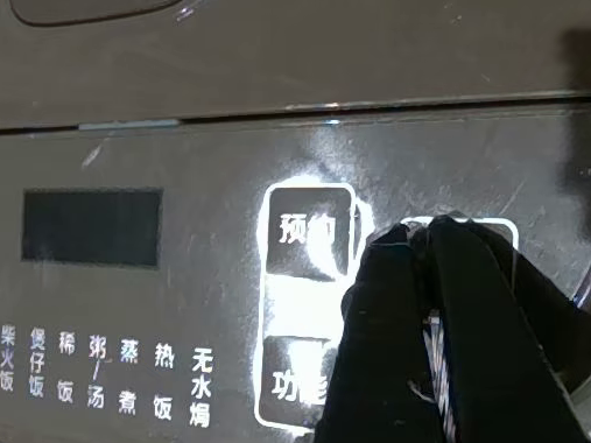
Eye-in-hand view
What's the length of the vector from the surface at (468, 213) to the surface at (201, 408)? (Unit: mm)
Straight line: 69 millimeters.
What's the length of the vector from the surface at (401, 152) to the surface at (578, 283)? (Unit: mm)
Straight line: 39 millimeters.
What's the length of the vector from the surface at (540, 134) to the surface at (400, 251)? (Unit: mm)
Straight line: 30 millimeters.
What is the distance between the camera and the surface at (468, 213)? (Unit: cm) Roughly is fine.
About 13 centimeters from the camera.
